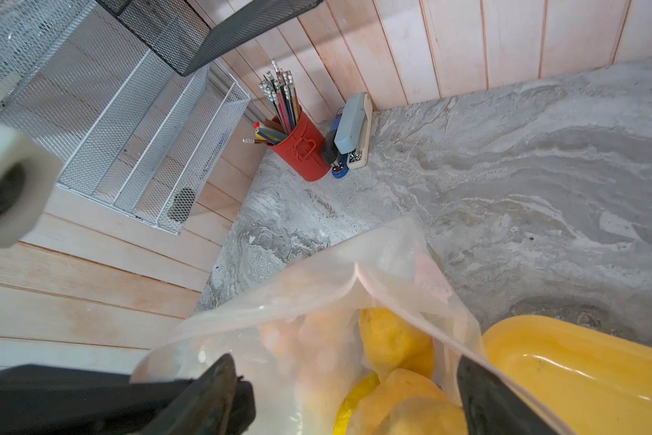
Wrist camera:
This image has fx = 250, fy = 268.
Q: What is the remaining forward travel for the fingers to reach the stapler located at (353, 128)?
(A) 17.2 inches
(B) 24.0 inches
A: A
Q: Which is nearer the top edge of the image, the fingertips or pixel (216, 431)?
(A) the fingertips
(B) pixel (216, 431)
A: A
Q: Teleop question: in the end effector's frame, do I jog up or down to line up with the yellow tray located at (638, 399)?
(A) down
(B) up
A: A
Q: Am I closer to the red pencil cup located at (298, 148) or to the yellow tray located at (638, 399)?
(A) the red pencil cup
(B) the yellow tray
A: B
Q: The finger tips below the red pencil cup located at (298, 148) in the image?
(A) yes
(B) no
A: A
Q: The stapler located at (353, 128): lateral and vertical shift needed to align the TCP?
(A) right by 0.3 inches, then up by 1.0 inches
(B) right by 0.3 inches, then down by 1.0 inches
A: A
